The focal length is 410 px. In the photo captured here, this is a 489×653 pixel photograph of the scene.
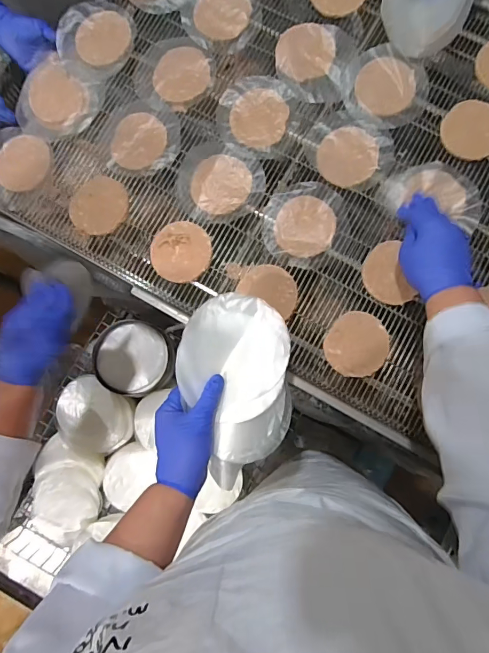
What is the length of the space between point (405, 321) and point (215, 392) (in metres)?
0.276

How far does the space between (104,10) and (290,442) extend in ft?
3.881

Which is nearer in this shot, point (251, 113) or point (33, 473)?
point (251, 113)

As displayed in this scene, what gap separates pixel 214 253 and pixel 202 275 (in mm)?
36

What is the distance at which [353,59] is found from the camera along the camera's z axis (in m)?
0.599

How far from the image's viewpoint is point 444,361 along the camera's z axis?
418mm

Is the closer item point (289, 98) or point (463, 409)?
point (463, 409)

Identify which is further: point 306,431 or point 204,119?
point 306,431

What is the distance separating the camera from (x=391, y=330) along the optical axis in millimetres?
547

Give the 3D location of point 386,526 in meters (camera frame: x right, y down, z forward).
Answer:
(0.153, 0.216, 0.441)

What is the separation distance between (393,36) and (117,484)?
895 millimetres

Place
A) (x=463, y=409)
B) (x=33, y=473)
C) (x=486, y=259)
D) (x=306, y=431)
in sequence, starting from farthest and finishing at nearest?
(x=306, y=431), (x=33, y=473), (x=486, y=259), (x=463, y=409)

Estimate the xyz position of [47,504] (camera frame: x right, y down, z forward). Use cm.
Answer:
(-39.6, 35.9, 82.0)

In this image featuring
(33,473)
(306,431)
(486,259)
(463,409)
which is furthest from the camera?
(306,431)

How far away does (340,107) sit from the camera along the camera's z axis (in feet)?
1.944

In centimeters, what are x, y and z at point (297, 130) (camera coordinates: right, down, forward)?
(7.7, -28.4, 59.1)

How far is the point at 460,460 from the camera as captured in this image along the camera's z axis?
14.09 inches

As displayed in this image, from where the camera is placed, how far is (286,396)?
1.553 ft

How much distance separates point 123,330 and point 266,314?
0.417m

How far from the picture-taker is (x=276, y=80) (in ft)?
1.954

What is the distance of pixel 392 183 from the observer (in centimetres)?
57.1

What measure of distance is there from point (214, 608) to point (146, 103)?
0.628m

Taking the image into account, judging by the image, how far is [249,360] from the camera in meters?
0.469
